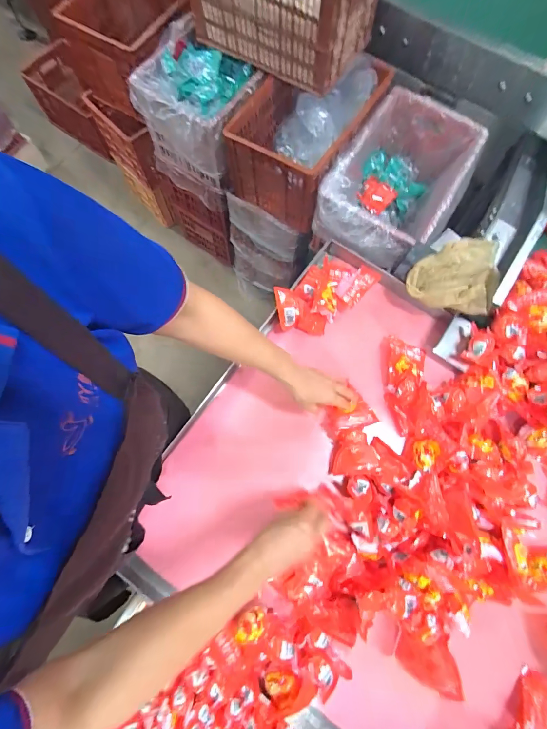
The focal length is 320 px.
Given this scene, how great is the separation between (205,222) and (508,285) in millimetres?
1231

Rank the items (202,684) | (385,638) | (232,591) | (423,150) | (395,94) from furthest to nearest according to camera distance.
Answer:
(423,150) → (395,94) → (202,684) → (385,638) → (232,591)

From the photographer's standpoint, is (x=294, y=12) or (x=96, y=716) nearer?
(x=96, y=716)

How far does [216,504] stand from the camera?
2.077 ft

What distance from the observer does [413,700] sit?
0.559 metres

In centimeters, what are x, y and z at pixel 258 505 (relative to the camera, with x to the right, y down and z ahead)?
(-3.0, 27.7, 63.5)

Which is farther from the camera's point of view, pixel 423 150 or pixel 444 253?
pixel 423 150

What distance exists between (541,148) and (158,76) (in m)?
1.159

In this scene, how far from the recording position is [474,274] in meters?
0.673

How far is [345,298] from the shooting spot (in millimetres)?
734

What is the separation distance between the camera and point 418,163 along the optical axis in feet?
3.482

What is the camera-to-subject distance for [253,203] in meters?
1.174

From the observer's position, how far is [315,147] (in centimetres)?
103.8

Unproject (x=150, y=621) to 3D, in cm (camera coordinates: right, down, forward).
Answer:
(-13.7, 28.5, 35.7)

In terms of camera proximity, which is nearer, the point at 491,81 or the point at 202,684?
the point at 202,684

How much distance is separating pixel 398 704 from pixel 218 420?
59.2 centimetres

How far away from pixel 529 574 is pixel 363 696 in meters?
0.366

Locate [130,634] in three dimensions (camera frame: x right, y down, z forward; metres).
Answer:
(-0.152, 0.287, 0.343)

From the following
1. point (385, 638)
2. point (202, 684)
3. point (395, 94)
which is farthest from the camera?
point (395, 94)

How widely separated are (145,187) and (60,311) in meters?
1.551

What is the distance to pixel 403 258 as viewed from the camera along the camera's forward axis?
72.1 centimetres

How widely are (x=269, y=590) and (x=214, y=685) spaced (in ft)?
1.047

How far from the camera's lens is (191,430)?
671mm
